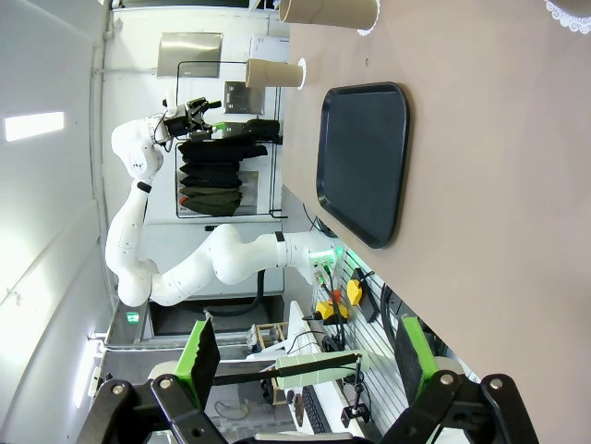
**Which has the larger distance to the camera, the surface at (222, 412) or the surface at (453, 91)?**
the surface at (222, 412)

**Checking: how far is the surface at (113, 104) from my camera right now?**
approx. 3.67 m

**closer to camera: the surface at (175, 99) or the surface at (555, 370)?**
the surface at (555, 370)

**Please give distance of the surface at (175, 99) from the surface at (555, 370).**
approx. 4.39 m

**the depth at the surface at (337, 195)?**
approx. 0.70 m

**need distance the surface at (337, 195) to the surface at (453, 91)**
approx. 0.38 m

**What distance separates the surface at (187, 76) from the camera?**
approx. 3.81 m

